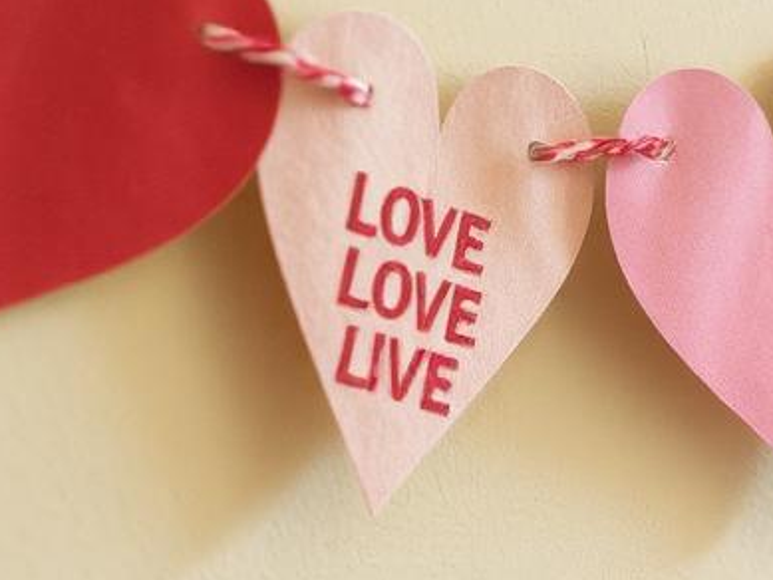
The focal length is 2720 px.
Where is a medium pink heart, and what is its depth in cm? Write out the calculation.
Position in the image: (416, 231)
Opposite edges: (378, 509), (416, 40)
Span in pixels = sqrt((416 - 378)^2 + (509 - 40)^2) = 471 px
Actual span: about 9.3 cm
Depth = focal length * actual span / span in pixels = 2720 * 9.3 / 471 = 53.7 cm
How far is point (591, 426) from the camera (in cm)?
58.3
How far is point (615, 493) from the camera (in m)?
0.587
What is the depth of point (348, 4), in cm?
55.1
